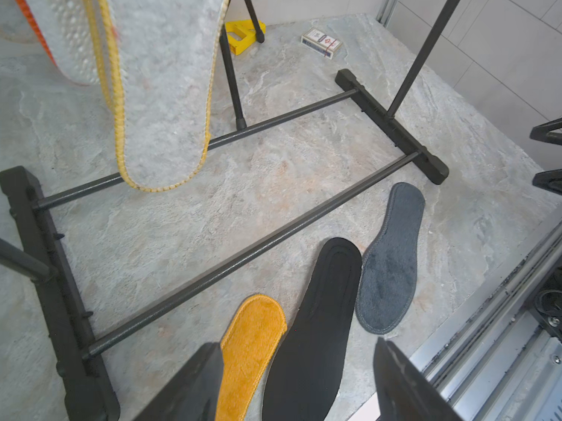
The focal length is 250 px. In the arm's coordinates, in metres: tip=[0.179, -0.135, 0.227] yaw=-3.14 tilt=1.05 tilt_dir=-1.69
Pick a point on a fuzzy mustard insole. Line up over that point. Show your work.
Fuzzy mustard insole: pixel (258, 327)
Going straight down, the gripper lands at: (260, 368)
Error right in the image ≈ -0.005 m
Error up in the image ≈ 0.038 m
Image right, in the arm's axes = (cos(yaw), sin(yaw)) = (cos(-3.14), sin(-3.14)) = (-1.000, -0.002)
Image up, in the arm's axes = (-sin(yaw), cos(yaw)) = (0.002, -1.000)
Move = error right × image right + error up × image up = -0.005 × (-1.000, -0.002) + 0.038 × (0.002, -1.000) = (0.005, -0.038) m
New position = tip + move = (0.179, -0.135) + (0.005, -0.038) = (0.184, -0.173) m
Length of the move = √(0.005² + (-0.038)²) = 0.038 m
Lined up to begin with (within 0.02 m)? 0.038 ≥ 0.02, so no
